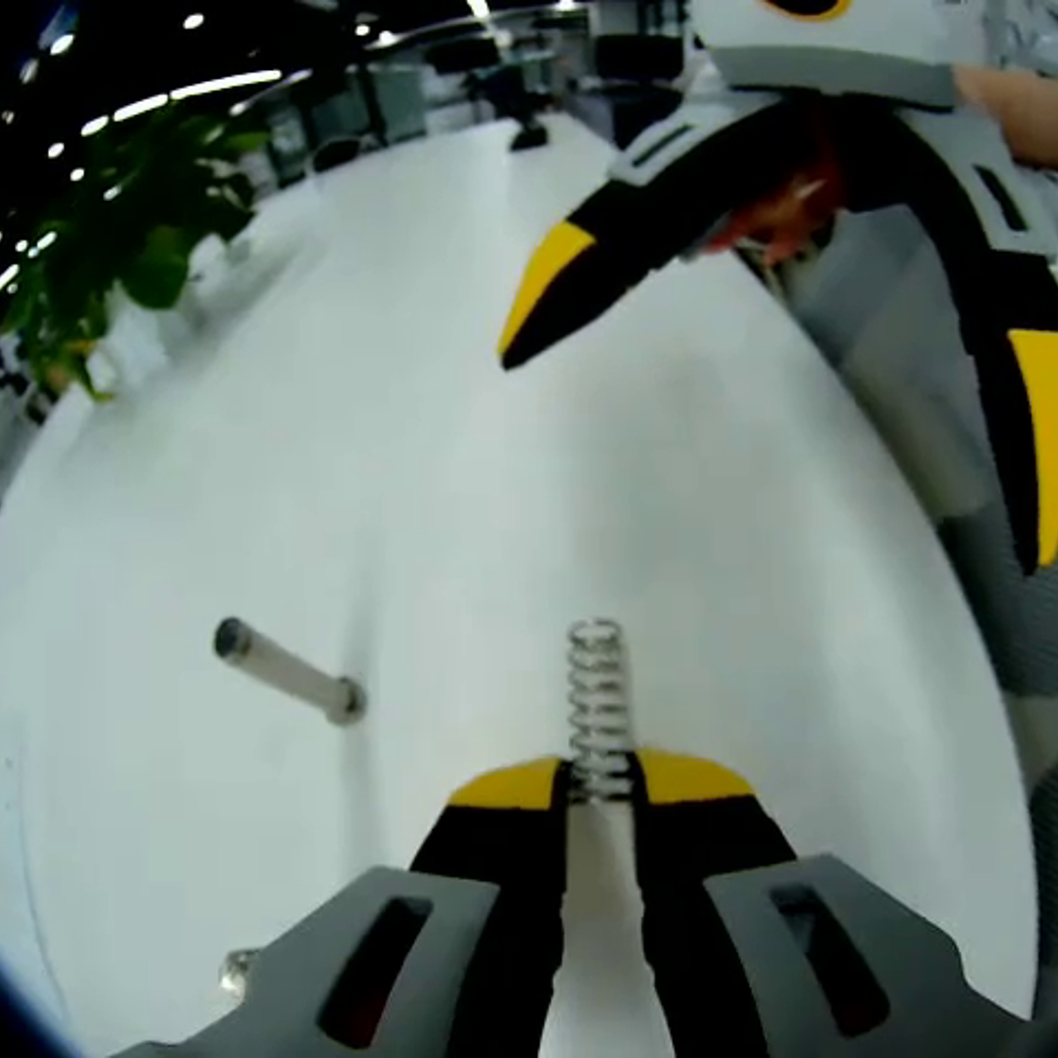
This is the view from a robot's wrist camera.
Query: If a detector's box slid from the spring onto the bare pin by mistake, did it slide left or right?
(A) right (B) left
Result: B
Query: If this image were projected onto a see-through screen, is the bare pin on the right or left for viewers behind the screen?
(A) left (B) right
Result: B
